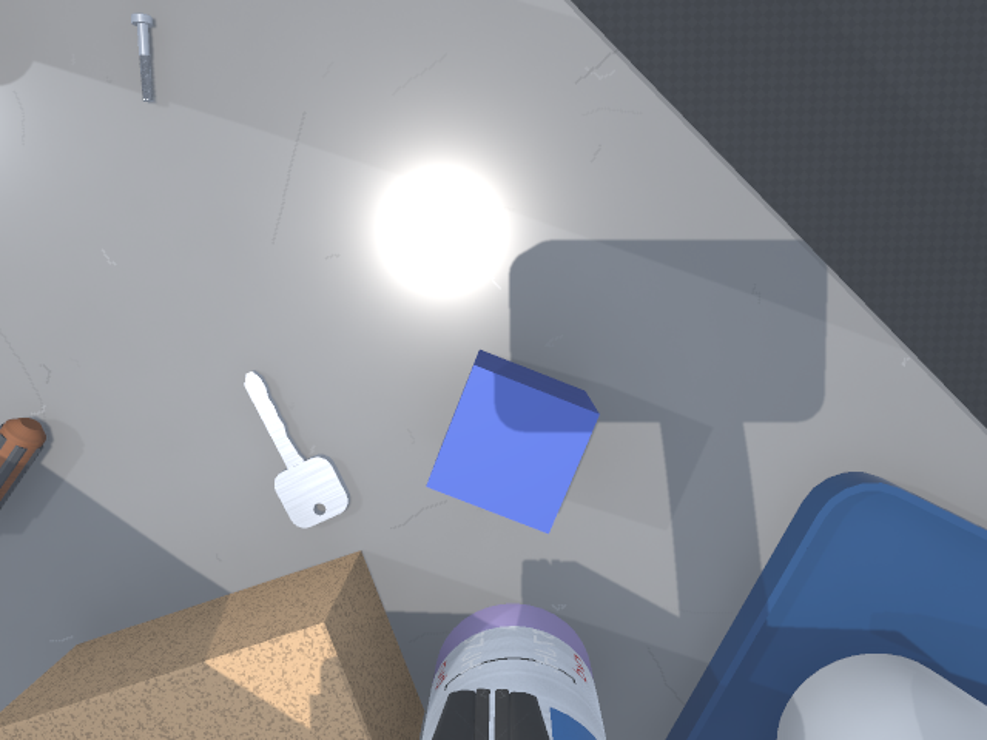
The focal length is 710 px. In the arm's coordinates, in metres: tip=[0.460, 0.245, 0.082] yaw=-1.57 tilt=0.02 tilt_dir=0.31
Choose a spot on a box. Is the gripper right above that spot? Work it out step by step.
Box: at (236, 671)
Going straight down, the gripper lands at: (499, 497)
Gap right in the image ≈ -0.068 m
Gap up in the image ≈ -0.033 m
Image right, in the arm's axes = (cos(yaw), sin(yaw)) = (cos(-1.57), sin(-1.57)) = (0.001, -1.000)
Image up, in the arm's axes = (-sin(yaw), cos(yaw)) = (1.000, 0.001)
Move = gap right × image right + gap up × image up = -0.068 × (0.001, -1.000) + (-0.033) × (1.000, 0.001) = (-0.033, 0.068) m
Target = tip + move = (0.460, 0.245) + (-0.033, 0.068) = (0.427, 0.313) m
Length of the move = √((-0.033)² + 0.068²) = 0.076 m
Lined up (within 0.02 m)? 0.076 ≥ 0.02, so no
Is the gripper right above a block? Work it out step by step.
Block: at (514, 441)
Going straight down, the gripper lands at: (499, 497)
Gap right in the image ≈ 0.003 m
Gap up in the image ≈ 0.028 m
Image right, in the arm's axes = (cos(yaw), sin(yaw)) = (cos(-1.57), sin(-1.57)) = (0.001, -1.000)
Image up, in the arm's axes = (-sin(yaw), cos(yaw)) = (1.000, 0.001)
Move = gap right × image right + gap up × image up = 0.003 × (0.001, -1.000) + 0.028 × (1.000, 0.001) = (0.028, -0.003) m
Target = tip + move = (0.460, 0.245) + (0.028, -0.003) = (0.488, 0.242) m
Length of the move = √(0.028² + (-0.003)²) = 0.028 m
Lined up (within 0.02 m)? 0.028 ≥ 0.02, so no
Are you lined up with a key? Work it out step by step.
Key: at (301, 470)
Going straight down, the gripper lands at: (499, 497)
Gap right in the image ≈ -0.063 m
Gap up in the image ≈ 0.008 m
Image right, in the arm's axes = (cos(yaw), sin(yaw)) = (cos(-1.57), sin(-1.57)) = (0.001, -1.000)
Image up, in the arm's axes = (-sin(yaw), cos(yaw)) = (1.000, 0.001)
Move = gap right × image right + gap up × image up = -0.063 × (0.001, -1.000) + 0.008 × (1.000, 0.001) = (0.008, 0.063) m
Target = tip + move = (0.460, 0.245) + (0.008, 0.063) = (0.468, 0.308) m
Length of the move = √(0.008² + 0.063²) = 0.064 m
Lined up (within 0.02 m)? 0.064 ≥ 0.02, so no
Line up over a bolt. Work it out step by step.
Bolt: at (144, 51)
Going straight down, the gripper lands at: (499, 497)
Gap right in the image ≈ -0.108 m
Gap up in the image ≈ 0.133 m
Image right, in the arm's axes = (cos(yaw), sin(yaw)) = (cos(-1.57), sin(-1.57)) = (0.001, -1.000)
Image up, in the arm's axes = (-sin(yaw), cos(yaw)) = (1.000, 0.001)
Move = gap right × image right + gap up × image up = -0.108 × (0.001, -1.000) + 0.133 × (1.000, 0.001) = (0.133, 0.108) m
Target = tip + move = (0.460, 0.245) + (0.133, 0.108) = (0.593, 0.353) m
Length of the move = √(0.133² + 0.108²) = 0.171 m
Lined up before moving (within 0.02 m)? 0.171 ≥ 0.02, so no
